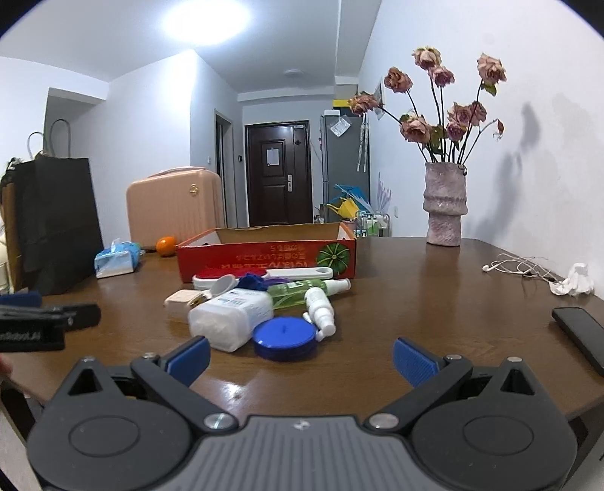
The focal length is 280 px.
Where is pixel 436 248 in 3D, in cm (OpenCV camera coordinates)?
(36.6, -6.6, 70.8)

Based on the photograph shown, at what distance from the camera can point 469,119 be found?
1.791ft

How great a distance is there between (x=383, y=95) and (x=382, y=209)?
3.584ft

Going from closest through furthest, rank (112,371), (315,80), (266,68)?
(112,371), (266,68), (315,80)

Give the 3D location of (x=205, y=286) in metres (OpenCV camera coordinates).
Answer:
(-0.162, 0.022, 0.445)

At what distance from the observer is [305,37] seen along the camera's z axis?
2.431m

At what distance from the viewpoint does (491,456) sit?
1.48 inches

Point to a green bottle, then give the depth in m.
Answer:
(302, 289), 0.382 m

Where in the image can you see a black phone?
[581, 335]

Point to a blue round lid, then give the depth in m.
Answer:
(283,337), 0.278 m

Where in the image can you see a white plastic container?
(230, 317)

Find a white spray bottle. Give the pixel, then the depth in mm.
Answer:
(321, 309), 323 mm

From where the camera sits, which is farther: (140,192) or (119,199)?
(119,199)

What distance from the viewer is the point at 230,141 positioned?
4132 millimetres

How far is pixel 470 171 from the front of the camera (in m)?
0.877

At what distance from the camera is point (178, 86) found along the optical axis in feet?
8.176

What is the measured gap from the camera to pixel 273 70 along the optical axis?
338.1 centimetres

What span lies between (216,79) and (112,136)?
5.503 ft

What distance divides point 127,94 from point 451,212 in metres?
3.831

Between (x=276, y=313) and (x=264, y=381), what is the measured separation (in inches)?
5.64

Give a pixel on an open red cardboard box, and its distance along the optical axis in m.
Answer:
(264, 257), 0.483 m

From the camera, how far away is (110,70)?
2188 millimetres

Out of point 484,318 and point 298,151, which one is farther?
point 298,151
